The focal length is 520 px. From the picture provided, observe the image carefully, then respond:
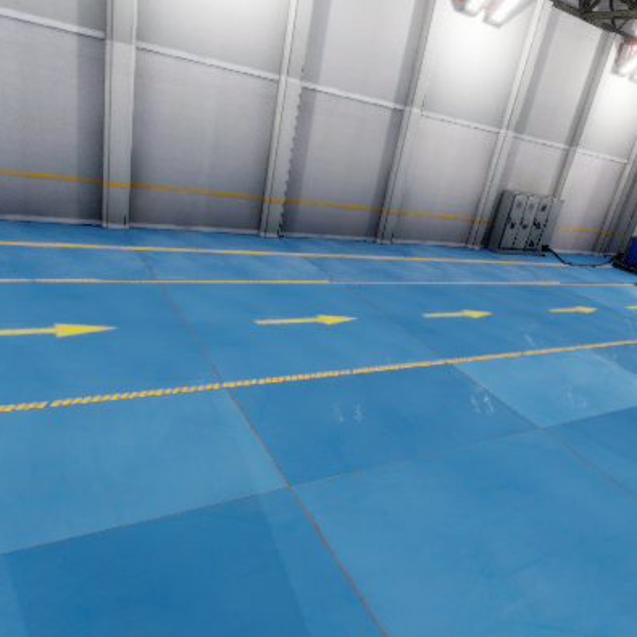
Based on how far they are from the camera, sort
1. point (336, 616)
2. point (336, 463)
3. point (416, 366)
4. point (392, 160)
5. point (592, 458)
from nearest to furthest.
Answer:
point (336, 616) → point (336, 463) → point (592, 458) → point (416, 366) → point (392, 160)

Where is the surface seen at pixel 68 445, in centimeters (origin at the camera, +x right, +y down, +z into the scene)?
(-248, 129, 536)

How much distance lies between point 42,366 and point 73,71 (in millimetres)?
7589

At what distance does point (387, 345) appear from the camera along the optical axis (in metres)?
9.04

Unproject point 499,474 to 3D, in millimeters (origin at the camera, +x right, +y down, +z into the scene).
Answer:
(2188, 1884, 6043)

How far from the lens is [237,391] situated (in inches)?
269

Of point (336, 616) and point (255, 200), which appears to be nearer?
point (336, 616)

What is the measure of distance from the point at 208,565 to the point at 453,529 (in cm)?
239

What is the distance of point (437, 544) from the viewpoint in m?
4.86

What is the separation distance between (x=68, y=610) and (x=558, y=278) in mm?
16539

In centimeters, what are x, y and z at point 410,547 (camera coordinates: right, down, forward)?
(88, 215, 477)

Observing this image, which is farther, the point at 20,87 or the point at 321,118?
the point at 321,118

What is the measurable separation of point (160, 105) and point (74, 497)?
32.9ft

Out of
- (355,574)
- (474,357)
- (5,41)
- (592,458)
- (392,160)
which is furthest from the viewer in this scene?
(392,160)

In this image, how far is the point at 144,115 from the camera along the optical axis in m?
12.2

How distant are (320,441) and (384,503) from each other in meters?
1.16

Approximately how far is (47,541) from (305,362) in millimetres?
4305

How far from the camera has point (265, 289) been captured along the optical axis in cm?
1062

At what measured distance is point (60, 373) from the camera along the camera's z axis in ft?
21.5

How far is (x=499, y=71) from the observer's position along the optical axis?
635 inches

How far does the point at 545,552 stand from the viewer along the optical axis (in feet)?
16.3

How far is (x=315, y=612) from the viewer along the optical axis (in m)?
4.02
